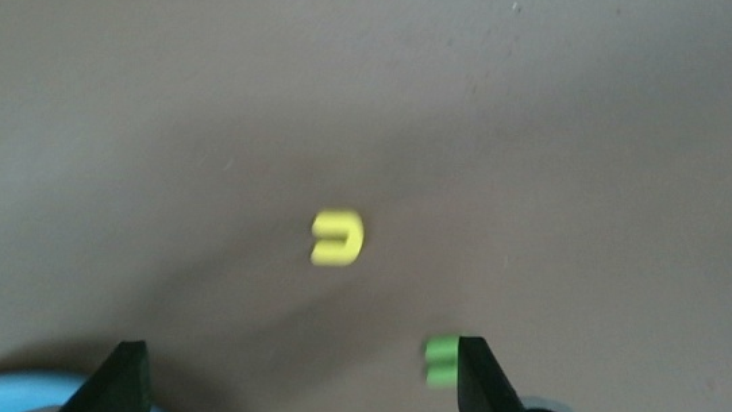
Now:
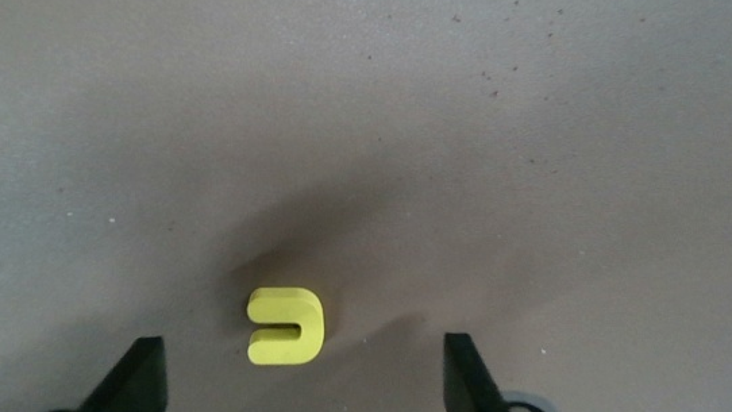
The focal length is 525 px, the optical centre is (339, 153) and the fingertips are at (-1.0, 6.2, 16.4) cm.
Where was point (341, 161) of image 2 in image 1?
[373, 132]
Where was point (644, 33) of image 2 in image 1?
[571, 53]
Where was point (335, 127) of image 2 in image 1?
[371, 110]
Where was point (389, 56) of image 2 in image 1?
[407, 64]
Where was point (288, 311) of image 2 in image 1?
[339, 229]
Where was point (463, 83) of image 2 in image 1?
[454, 82]
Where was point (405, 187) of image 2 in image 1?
[415, 148]
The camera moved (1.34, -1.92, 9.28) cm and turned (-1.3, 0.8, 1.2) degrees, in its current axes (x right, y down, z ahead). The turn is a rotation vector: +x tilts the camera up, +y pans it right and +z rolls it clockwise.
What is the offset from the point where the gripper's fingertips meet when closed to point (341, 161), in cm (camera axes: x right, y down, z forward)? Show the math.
In image 1: (373, 132)
Lens distortion: small
Without the rotation = (373, 132) rotated by (1.3, -0.8, -1.2) degrees = (365, 119)
Disparity in y = 119 − 161 = -42 px
Pixels from centre = 119 − 153 = -34 px
Depth = (focal length × move down − pixels from centre × move ahead) ÷ disparity = (525 × (-1.92) − (-34) × 9.28) ÷ (-42) = (-1008 − (-315.52)) ÷ (-42) = -692.48 ÷ (-42) = 16.5 cm
Right of the camera = (x − centre x) × depth ÷ focal length = (341 − 339) × 16.5 ÷ 525 = 0.1 cm
Down from the camera = (y − centre y) × depth ÷ focal length = (161 − 153) × 16.5 ÷ 525 = 0.3 cm
Offset = (right, down, depth) − fingertips = (0.1, 0.3, 16.5) − (-1.0, 6.2, 16.4) = (1.1, -5.9, 0.1) cm
Would the fingertips close on that exact spot? no
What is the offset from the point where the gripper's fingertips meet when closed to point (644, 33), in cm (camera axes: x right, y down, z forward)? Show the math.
In image 1: (571, 53)
Lens distortion: small
Without the rotation = (571, 53) rotated by (1.3, -0.8, -1.2) degrees = (561, 36)
Disparity in x = 561 − 644 = -83 px
Pixels from centre = 561 − 339 = 222 px
Depth = (focal length × move right − pixels from centre × move ahead) ÷ disparity = (525 × 1.34 − 222 × 9.28) ÷ (-83) = (703.5 − 2060.16) ÷ (-83) = -1356.66 ÷ (-83) = 16.3 cm
Right of the camera ≈ 9.6 cm
Down from the camera ≈ -3.8 cm
Offset = (right, down, depth) − fingertips = (9.6, -3.8, 16.3) − (-1.0, 6.2, 16.4) = (10.6, -10.0, -0.1) cm
Would the fingertips close on that exact spot? no
